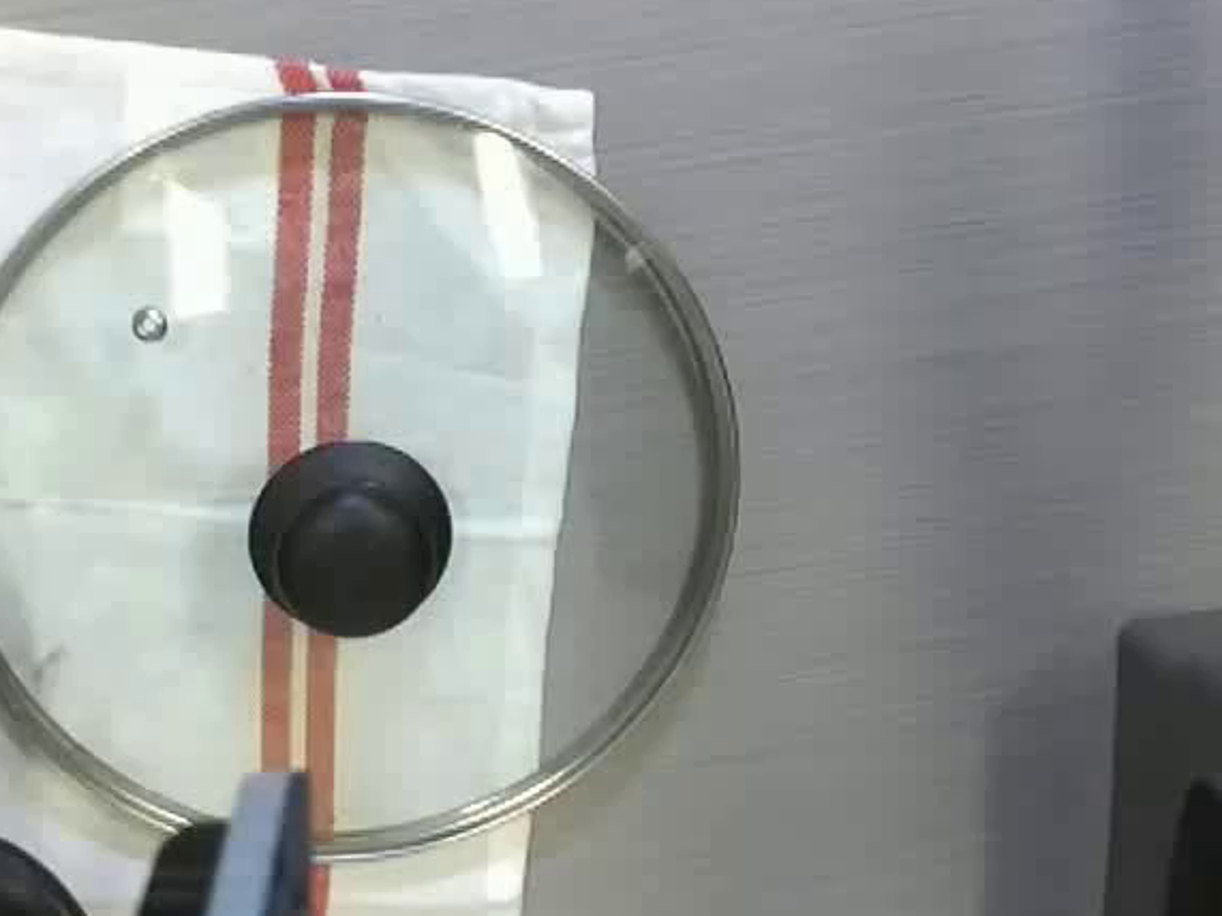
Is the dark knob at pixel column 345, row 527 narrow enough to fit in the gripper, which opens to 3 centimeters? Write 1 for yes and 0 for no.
0

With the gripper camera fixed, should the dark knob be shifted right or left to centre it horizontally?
right

